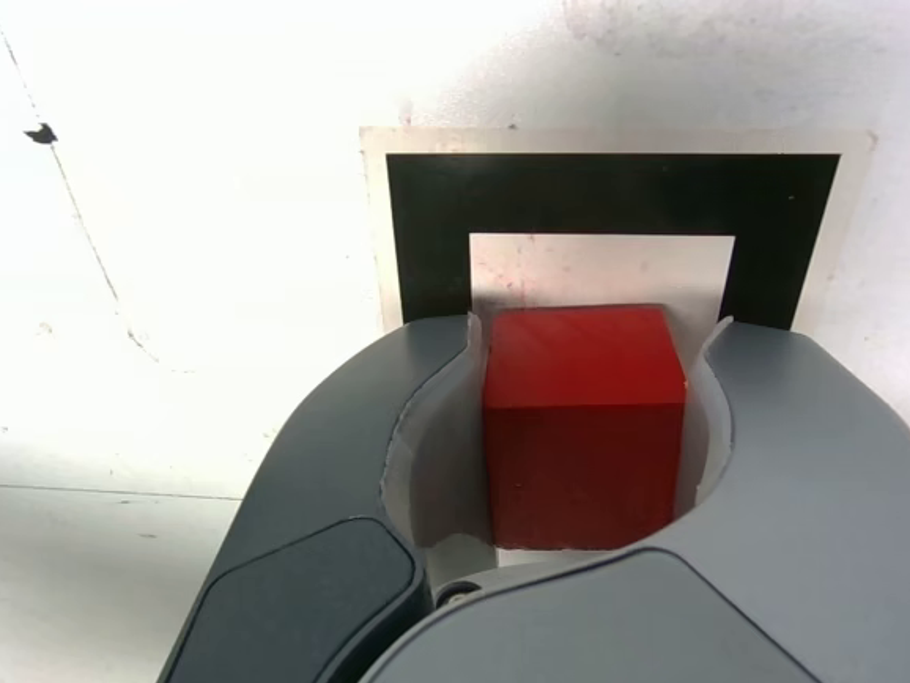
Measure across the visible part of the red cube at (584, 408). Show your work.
True size ≈ 5.6 cm
Opposite edges: (584, 307), (584, 548)
Size in pixels = 548 − 307 = 241 px
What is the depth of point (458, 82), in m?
0.127
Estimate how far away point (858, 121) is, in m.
0.125
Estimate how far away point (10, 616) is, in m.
0.254
